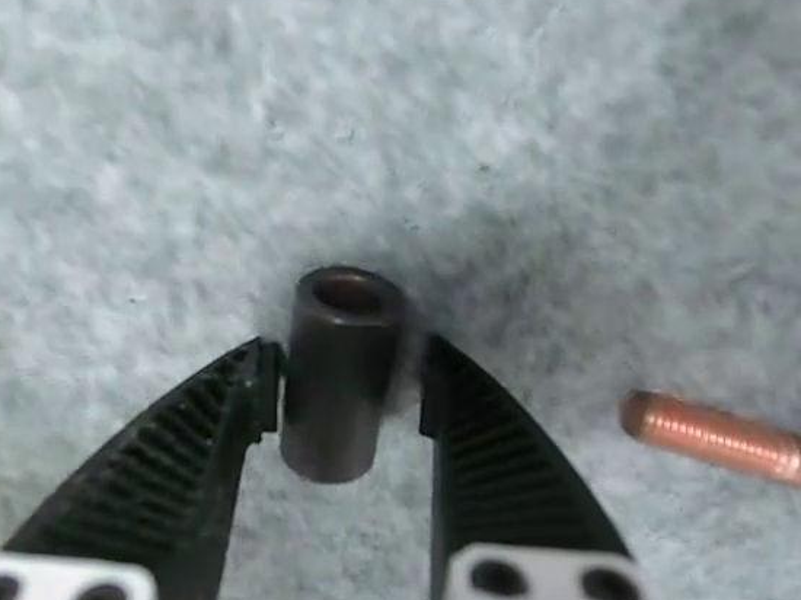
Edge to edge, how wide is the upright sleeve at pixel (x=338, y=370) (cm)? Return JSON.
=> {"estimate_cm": 2.0}
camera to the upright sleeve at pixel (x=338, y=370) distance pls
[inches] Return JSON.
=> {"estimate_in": 4.6}
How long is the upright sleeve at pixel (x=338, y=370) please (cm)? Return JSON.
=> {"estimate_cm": 4.3}
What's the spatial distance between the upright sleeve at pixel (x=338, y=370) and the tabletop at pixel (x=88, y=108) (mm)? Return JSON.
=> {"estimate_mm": 61}
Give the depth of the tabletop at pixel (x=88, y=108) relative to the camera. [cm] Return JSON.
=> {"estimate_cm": 11.0}
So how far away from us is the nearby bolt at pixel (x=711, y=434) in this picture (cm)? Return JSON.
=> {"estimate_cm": 12.5}
